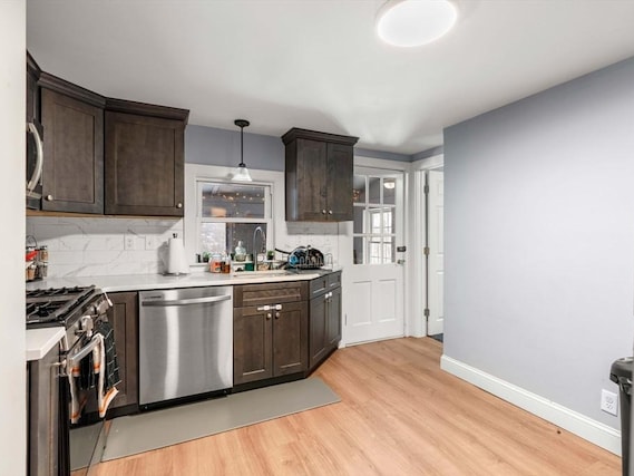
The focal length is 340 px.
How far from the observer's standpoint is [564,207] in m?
2.31

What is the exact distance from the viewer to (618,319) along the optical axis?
80.1 inches

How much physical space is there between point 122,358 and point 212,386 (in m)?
0.68

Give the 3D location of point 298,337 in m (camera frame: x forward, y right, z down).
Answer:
(3.04, -0.16, 0.88)

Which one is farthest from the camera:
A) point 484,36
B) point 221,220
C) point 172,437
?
point 221,220

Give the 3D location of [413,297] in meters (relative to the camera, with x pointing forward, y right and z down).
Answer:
(4.32, 1.23, 0.75)

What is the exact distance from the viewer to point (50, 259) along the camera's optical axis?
274 centimetres

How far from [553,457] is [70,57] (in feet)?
12.1

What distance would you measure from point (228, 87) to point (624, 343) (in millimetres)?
3021

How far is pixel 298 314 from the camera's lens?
3.05 metres

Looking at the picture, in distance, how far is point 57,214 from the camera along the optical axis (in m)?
2.55

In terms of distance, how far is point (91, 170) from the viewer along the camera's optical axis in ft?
8.39

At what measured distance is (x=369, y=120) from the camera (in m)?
3.12

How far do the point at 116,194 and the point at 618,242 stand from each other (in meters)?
3.46

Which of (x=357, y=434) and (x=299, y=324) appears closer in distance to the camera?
(x=357, y=434)

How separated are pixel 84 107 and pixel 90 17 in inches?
39.9

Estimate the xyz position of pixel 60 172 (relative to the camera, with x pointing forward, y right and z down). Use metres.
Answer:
(2.35, -1.73, -0.44)

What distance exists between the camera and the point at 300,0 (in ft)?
5.04

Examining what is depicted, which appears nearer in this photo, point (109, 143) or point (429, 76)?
point (429, 76)

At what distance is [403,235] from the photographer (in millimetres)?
4308

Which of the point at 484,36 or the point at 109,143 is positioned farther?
the point at 109,143

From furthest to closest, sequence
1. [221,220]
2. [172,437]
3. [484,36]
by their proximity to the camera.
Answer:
1. [221,220]
2. [172,437]
3. [484,36]

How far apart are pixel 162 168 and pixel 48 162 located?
75 centimetres
